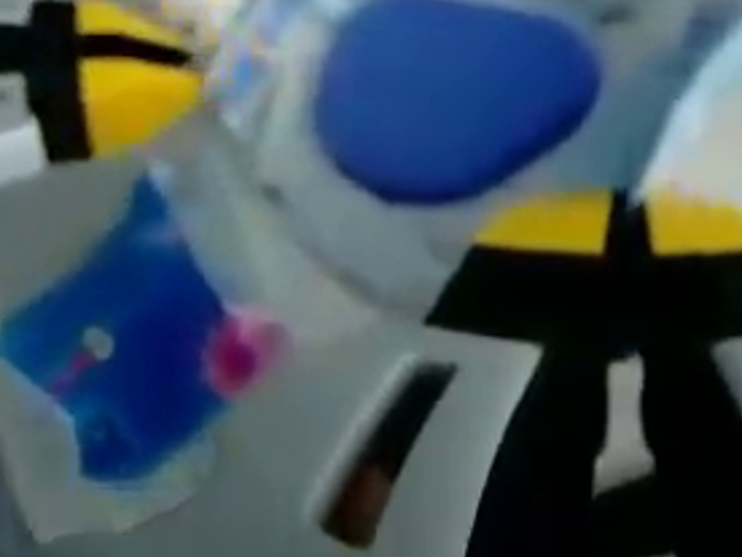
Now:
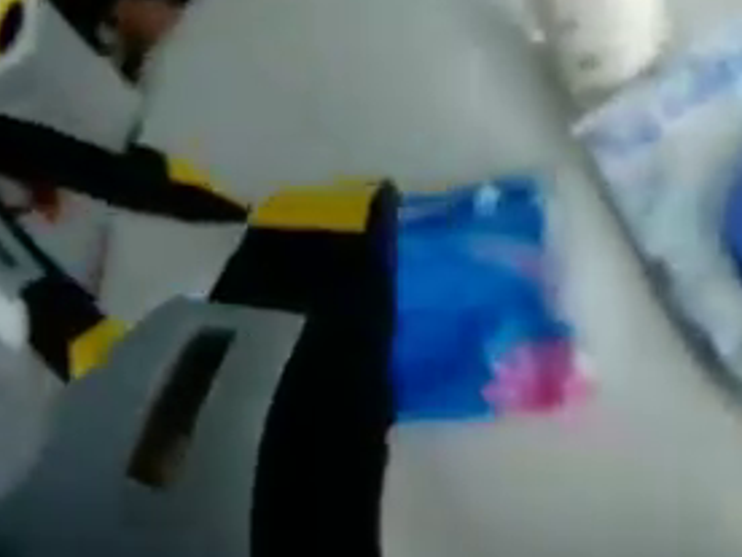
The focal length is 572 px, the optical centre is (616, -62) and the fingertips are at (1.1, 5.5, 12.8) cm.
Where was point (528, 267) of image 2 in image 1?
[178, 249]
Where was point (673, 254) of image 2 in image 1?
[283, 176]
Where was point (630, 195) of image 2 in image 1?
[246, 134]
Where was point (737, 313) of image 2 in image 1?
[347, 212]
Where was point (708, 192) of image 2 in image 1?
[306, 102]
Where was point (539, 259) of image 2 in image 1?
[182, 237]
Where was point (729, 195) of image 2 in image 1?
[318, 96]
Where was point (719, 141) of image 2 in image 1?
[312, 48]
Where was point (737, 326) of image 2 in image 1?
[348, 226]
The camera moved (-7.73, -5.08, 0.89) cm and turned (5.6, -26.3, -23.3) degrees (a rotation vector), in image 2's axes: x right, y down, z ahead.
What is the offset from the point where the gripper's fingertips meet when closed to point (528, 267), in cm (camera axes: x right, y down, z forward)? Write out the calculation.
In image 1: (178, 249)
Lens distortion: too large to triangulate
Depth by eye ~ 17.4 cm
Right of the camera ~ -3.1 cm
Down from the camera ~ 11.5 cm
From the fingertips = (right, down, depth) - fingertips = (-3.1, 11.5, 17.4) - (1.1, 5.5, 12.8) = (-4.2, 6.0, 4.6) cm
Between the fingers? no
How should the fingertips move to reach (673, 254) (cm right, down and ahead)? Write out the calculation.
In image 1: (283, 176)
Lens distortion: too large to triangulate
Depth by eye ~ 17.7 cm
Right of the camera ~ 2.0 cm
Down from the camera ~ 11.0 cm
From the fingertips = (right, down, depth) - fingertips = (2.0, 11.0, 17.7) - (1.1, 5.5, 12.8) = (0.9, 5.5, 4.9) cm
Between the fingers? no
